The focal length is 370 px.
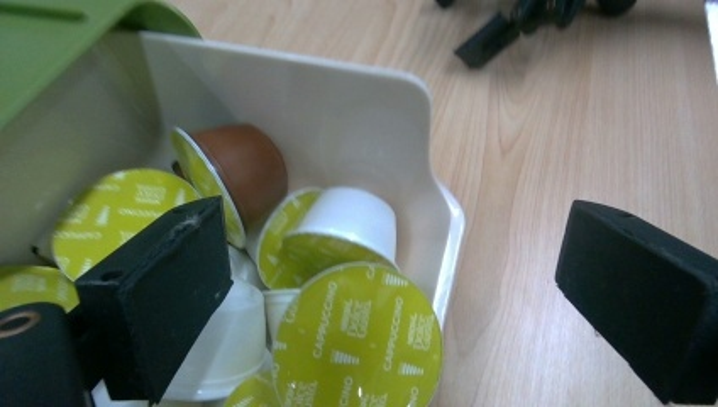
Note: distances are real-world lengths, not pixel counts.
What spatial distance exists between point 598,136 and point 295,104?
202mm

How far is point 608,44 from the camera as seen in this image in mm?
277

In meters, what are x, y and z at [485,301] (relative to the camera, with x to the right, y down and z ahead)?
(0.065, 0.050, 0.189)

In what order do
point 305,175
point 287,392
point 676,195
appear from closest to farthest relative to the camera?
point 287,392
point 305,175
point 676,195

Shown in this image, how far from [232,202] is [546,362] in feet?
0.519

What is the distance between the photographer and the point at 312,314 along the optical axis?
0.361 ft

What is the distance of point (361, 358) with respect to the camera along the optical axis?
11.0 centimetres

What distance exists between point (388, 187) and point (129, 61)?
0.366ft

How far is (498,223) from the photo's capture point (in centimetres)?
21.1

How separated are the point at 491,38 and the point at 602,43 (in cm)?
9.5

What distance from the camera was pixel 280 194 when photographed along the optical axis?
0.153 metres

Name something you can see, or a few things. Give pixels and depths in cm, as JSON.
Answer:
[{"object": "brown capsule", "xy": [246, 165], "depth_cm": 13.7}, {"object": "green-foiled cappuccino capsule", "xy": [356, 343], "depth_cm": 11.0}]

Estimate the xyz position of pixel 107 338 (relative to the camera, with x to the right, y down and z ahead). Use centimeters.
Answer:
(-4.3, 2.3, 6.2)

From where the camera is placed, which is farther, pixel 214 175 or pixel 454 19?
pixel 454 19

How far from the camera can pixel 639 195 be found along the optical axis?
0.695 ft

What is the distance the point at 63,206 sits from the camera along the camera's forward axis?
0.139m

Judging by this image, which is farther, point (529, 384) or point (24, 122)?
point (529, 384)

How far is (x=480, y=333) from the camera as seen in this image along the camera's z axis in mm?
181
